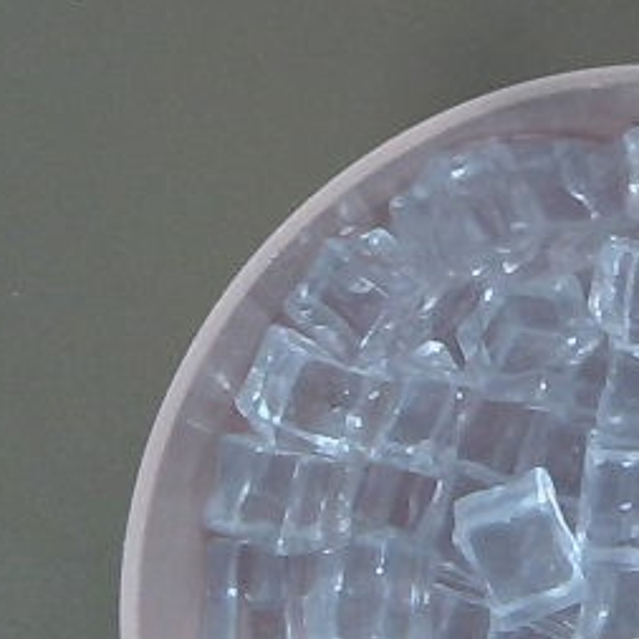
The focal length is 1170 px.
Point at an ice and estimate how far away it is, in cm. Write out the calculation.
Location: (519, 546)
Endpoints: (493, 489), (545, 612)
Size in the image = sqrt((545 - 493)**2 + (612 - 489)**2) = 134 px
Physical size ~ 2.8 cm
Distance from the camera = focal length * physical size / size in the image = 1170 * 2.8 / 134 = 24.4 cm
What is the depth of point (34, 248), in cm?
30.9
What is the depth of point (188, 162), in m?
0.31
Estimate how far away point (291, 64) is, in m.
0.31
